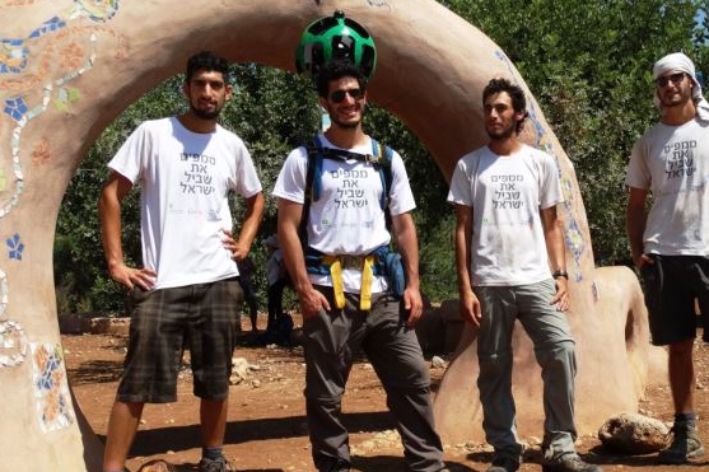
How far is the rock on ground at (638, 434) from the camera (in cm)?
512.5
